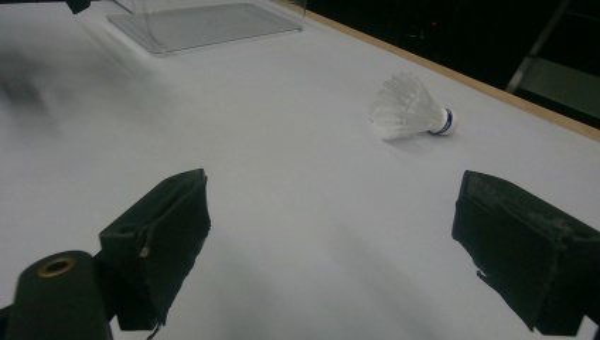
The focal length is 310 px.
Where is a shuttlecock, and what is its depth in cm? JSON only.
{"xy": [411, 106], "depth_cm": 27.3}
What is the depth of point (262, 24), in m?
0.49
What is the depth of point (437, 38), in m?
1.76
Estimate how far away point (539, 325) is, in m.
0.07
